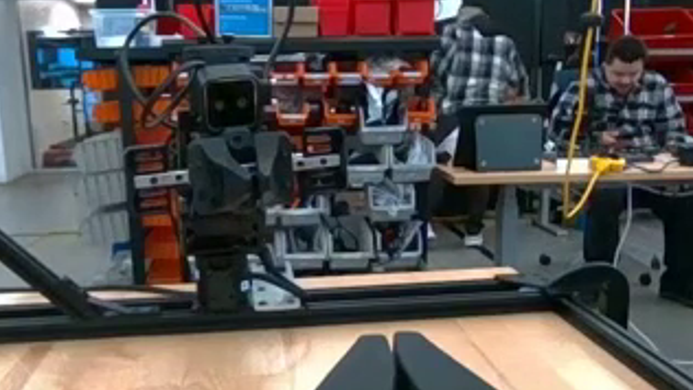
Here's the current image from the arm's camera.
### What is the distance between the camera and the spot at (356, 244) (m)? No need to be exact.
Approximately 2.36 metres.

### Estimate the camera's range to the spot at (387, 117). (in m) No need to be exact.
Approximately 2.28 metres.

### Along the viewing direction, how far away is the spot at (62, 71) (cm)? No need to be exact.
Approximately 493 centimetres.

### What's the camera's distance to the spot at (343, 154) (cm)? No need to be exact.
Approximately 226 centimetres.

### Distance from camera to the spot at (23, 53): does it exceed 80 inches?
Yes.

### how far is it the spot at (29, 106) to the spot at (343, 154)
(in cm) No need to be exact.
Approximately 351 centimetres.

